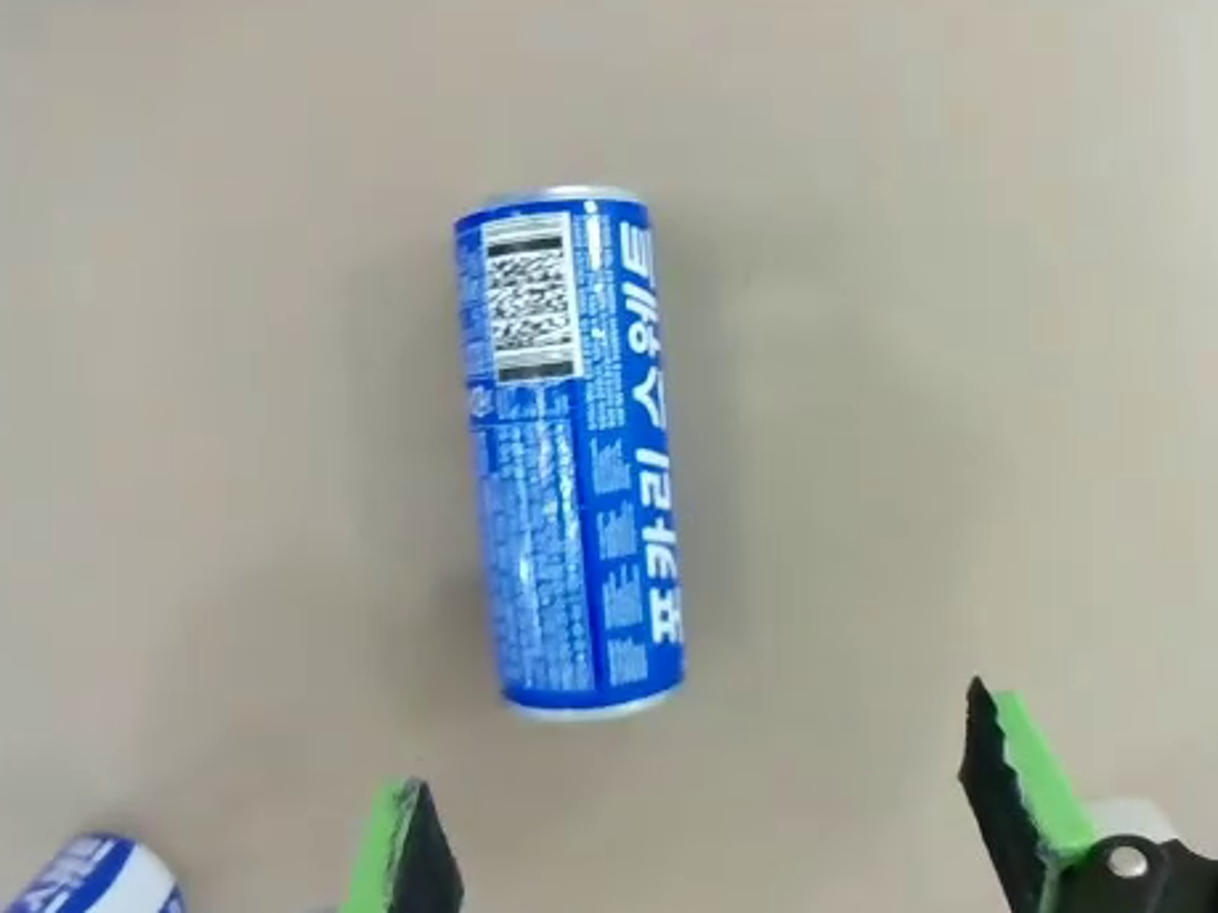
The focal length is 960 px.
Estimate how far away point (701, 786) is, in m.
0.305
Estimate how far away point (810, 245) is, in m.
0.288
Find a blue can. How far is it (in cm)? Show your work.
Position in the image: (555, 264)
Edges: (548, 190), (596, 716)
Apparent size = sqrt((596 - 548)**2 + (716 - 190)**2) = 528 px
True size ~ 13.5 cm
Depth = focal length * true size / apparent size = 960 * 13.5 / 528 = 24.5 cm
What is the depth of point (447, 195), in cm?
27.3
